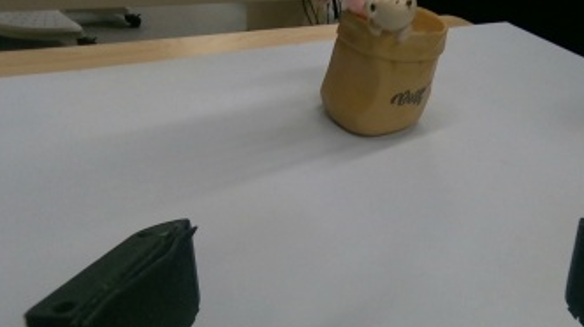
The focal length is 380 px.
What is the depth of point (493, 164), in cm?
29.3
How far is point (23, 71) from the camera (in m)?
0.319
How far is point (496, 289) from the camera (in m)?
0.203
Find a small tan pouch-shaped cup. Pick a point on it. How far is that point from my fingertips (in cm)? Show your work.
Where the fingertips would meet: at (374, 234), depth ≈ 11.4 cm
Small tan pouch-shaped cup: at (375, 88), depth ≈ 26.2 cm
Ahead = object depth − fingertip depth = 26.2 − 11.4 = 14.8 cm
Right of the fingertips ≈ 1.4 cm
Down from the fingertips ≈ -9.0 cm
Distance = √(ahead² + right² + down²) = √(14.8² + 1.4² + (-9.0)²) = 17.4 cm
